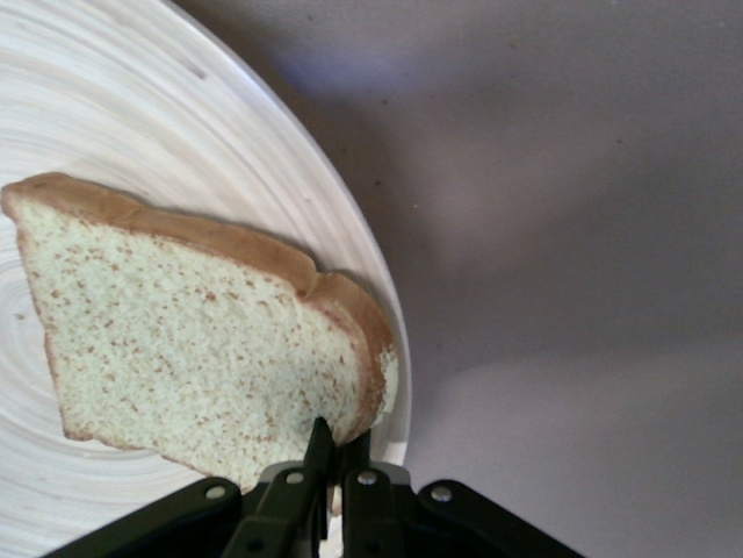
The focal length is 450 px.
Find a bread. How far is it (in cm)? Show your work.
Pixel: (199, 337)
Edges: (31, 295), (393, 400)
Size in pixels = √((393 − 31)² + (400 − 295)²) = 377 px
Physical size ≈ 12.8 cm
Depth = focal length × physical size ÷ size in pixels = 450 × 12.8 ÷ 377 = 15.3 cm
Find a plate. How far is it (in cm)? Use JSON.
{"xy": [115, 127], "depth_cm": 13.9}
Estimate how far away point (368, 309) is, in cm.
13.0
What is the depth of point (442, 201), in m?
0.175
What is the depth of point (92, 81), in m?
0.132
